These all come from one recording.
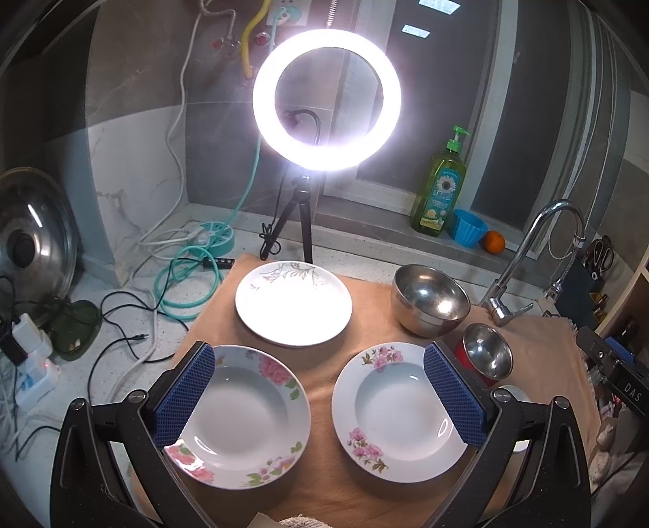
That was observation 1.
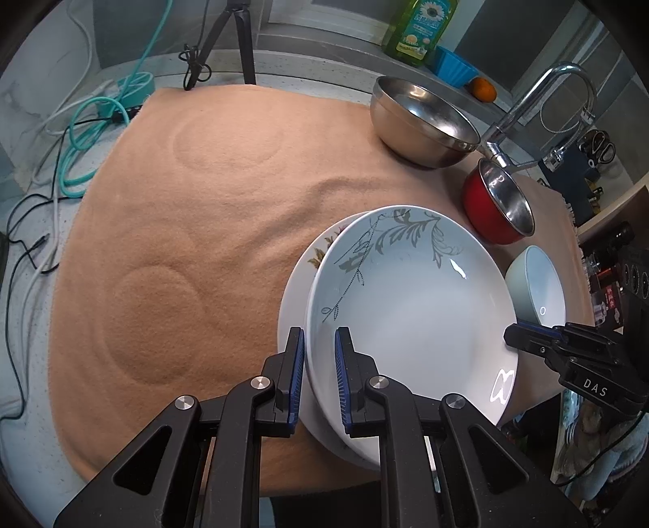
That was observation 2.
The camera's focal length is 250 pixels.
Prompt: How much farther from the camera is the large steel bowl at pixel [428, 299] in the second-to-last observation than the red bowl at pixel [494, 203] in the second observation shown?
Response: 21.4cm

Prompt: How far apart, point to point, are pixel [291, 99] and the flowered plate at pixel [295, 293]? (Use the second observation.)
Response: 26.5cm

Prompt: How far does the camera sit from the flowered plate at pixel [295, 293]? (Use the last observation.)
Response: 14.7cm

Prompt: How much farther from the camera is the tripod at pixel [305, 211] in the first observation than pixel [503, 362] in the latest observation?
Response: 30.0cm

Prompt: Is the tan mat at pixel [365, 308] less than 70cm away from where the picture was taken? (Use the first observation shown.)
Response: Yep

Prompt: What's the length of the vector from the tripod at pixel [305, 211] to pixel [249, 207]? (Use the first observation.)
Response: 21.2cm

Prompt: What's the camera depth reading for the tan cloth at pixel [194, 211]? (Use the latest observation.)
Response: 17.9cm

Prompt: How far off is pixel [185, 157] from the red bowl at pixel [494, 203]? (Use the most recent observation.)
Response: 30.9cm

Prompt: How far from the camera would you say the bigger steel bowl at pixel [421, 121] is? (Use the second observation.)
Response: 19.2cm

